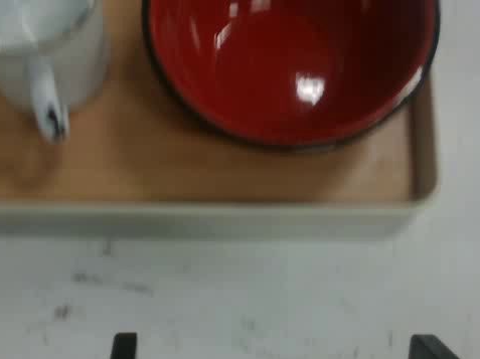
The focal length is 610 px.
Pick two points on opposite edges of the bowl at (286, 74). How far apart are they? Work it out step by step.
True size ≈ 14.8 cm
Opposite edges: (158, 74), (427, 74)
Apparent size = 427 - 158 = 269 px
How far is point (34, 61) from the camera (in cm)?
33.2
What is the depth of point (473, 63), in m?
0.39
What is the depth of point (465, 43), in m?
0.40
